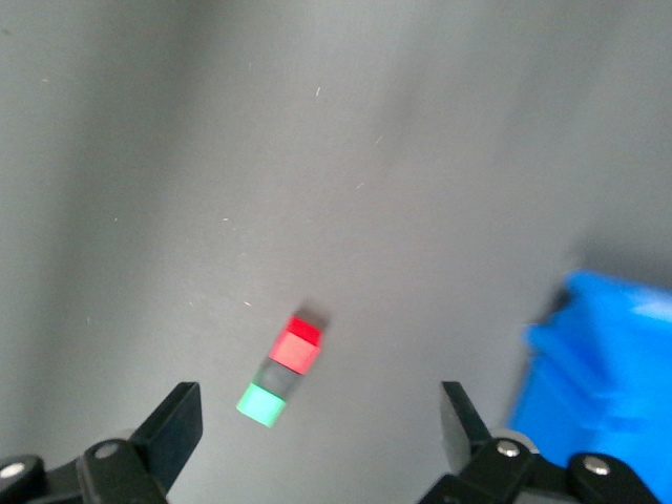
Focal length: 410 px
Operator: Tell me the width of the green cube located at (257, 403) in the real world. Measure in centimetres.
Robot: Close to 4.4cm.
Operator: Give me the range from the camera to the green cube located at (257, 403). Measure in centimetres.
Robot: Around 41.6cm.
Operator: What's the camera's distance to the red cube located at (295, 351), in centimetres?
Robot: About 39.2cm from the camera.
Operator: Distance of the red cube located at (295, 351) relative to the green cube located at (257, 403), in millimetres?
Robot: Around 76mm.
